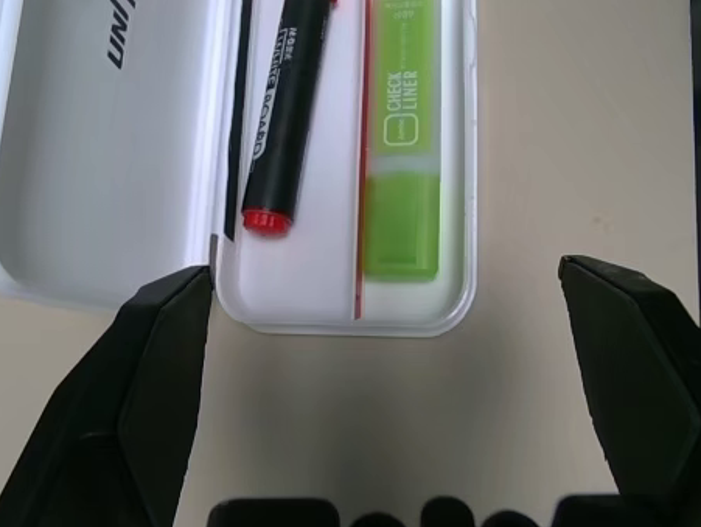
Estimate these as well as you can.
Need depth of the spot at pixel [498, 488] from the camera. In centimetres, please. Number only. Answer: 18.7
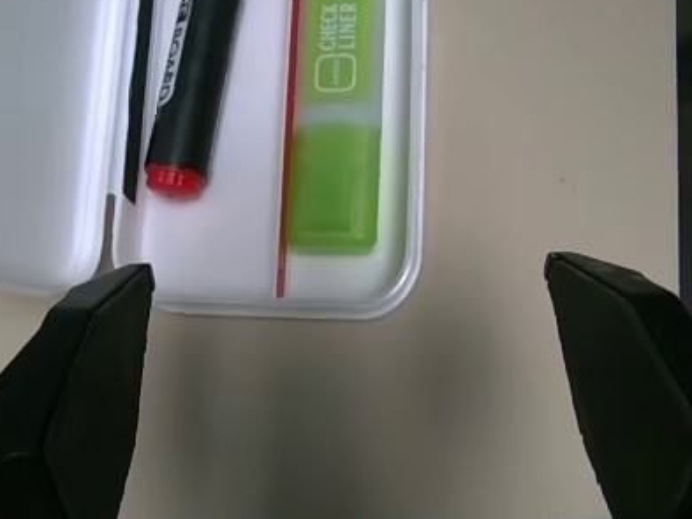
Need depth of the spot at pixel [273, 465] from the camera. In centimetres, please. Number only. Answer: 18.9
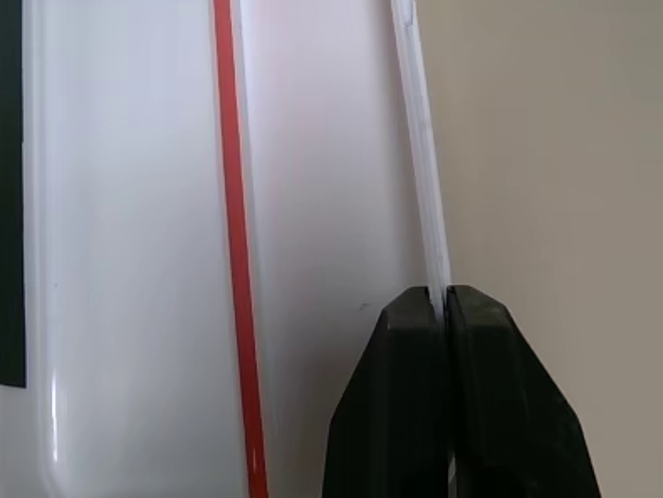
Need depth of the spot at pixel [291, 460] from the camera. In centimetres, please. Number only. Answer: 12.0
